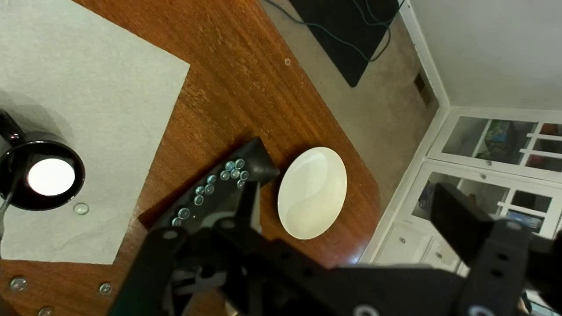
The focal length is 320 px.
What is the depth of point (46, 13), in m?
0.413
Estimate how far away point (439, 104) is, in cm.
269.8
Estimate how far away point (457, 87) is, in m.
2.490
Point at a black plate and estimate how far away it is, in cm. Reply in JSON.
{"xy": [224, 195], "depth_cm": 61.5}
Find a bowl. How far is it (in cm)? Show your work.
Location: (312, 193)
Edges: (295, 238), (329, 148)
Size in pixels = sqrt((329 - 295)**2 + (238 - 148)**2) = 96 px
Actual size ~ 22.1 cm
Distance from the camera = focal length * actual size / size in pixels = 320 * 22.1 / 96 = 73.7 cm
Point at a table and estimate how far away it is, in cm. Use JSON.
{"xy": [245, 97], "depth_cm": 61.8}
